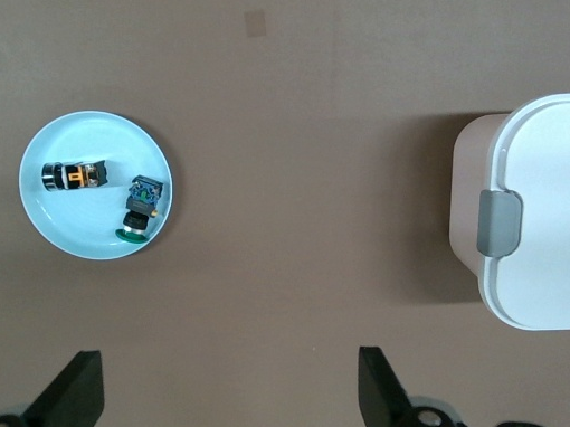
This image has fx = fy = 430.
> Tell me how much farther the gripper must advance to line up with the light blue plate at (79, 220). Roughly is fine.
39 cm
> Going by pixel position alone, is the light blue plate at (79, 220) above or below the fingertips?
Above
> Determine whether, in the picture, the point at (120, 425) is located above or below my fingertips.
Below
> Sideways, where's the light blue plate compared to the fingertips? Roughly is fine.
Left 22 cm
